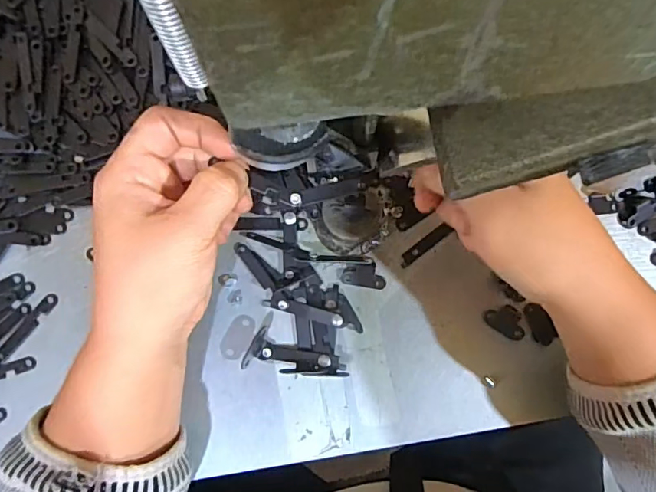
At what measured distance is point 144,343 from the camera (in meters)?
0.245

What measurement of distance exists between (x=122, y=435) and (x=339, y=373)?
0.125m

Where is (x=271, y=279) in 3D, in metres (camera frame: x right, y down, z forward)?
(-0.036, 0.022, 0.326)

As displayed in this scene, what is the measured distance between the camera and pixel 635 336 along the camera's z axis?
0.219 m

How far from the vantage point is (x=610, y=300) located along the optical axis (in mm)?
219

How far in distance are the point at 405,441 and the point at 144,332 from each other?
17.2cm

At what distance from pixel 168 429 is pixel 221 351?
0.196 feet

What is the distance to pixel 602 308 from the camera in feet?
0.714

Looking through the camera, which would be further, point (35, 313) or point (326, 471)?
point (326, 471)

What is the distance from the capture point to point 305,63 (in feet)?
0.279

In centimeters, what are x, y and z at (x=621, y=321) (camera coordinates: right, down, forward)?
(13.6, 3.5, 22.0)

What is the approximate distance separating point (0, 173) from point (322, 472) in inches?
18.11

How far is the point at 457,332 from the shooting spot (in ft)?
1.050

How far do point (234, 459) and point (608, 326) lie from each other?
0.228 metres

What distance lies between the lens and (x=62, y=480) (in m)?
0.232

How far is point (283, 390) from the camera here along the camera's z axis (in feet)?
1.033

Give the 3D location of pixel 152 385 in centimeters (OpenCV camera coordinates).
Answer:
(-8.8, 7.1, 25.4)

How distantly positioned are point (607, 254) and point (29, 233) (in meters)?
0.341

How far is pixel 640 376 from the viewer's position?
0.220 metres

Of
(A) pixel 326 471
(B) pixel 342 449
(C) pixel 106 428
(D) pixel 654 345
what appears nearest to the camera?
(D) pixel 654 345

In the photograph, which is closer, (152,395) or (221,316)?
(152,395)

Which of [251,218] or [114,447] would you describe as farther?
[251,218]

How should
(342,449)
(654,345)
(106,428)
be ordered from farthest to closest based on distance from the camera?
(342,449) → (106,428) → (654,345)
